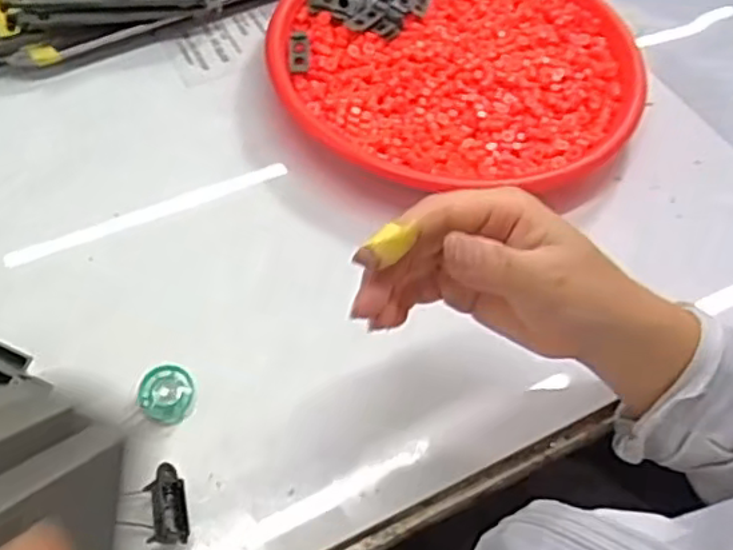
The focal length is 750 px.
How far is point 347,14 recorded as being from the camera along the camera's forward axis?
0.530 metres

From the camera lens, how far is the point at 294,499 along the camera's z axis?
37.7 centimetres

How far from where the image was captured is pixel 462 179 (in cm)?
45.9

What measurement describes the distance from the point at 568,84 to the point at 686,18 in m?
0.178

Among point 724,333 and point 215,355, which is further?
point 215,355

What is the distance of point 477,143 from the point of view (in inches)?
19.41

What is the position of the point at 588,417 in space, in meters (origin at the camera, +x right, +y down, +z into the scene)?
(0.117, 0.075, 0.411)

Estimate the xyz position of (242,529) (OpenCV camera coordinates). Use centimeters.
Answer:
(-6.0, 12.2, 36.6)

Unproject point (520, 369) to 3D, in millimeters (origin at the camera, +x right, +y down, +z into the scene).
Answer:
(82, 50, 415)

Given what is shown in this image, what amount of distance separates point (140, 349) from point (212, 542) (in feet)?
0.364

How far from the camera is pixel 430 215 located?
12.17 inches

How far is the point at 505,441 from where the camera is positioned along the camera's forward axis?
15.67 inches

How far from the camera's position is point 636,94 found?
524mm

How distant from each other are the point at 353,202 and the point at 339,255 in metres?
0.034

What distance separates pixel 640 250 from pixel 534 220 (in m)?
0.212

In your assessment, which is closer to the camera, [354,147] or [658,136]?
[354,147]

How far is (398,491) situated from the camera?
0.383 meters

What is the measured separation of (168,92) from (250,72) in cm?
6.1

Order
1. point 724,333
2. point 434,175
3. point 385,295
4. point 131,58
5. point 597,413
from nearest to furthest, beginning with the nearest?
1. point 385,295
2. point 724,333
3. point 597,413
4. point 434,175
5. point 131,58

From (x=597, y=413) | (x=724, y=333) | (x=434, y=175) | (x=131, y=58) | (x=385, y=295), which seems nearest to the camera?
(x=385, y=295)

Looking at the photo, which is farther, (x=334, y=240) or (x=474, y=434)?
(x=334, y=240)

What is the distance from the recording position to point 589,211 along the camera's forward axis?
19.53 inches

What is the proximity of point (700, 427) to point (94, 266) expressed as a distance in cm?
33.6
